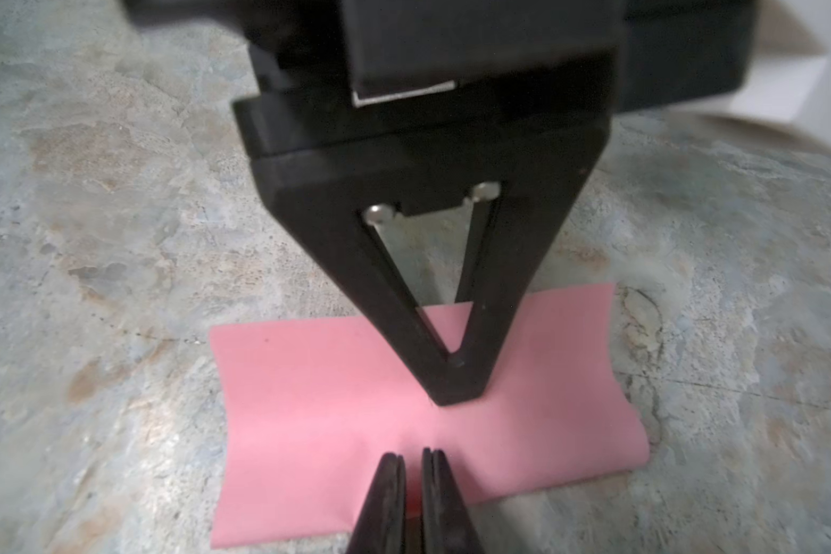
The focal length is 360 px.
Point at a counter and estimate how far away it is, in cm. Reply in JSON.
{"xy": [52, 236], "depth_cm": 14.6}
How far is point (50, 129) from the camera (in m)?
0.182
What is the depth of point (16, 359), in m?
0.118
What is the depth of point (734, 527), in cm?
10.0
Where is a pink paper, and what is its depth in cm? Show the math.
Location: (318, 401)
Edge pixels: (228, 436), (621, 389)
Size in pixels = √((621 - 228)² + (436 - 389)²) = 396 px
Real size ≈ 12.1 cm
Distance from the camera = focal length · real size / size in pixels = 360 · 12.1 / 396 = 11.0 cm
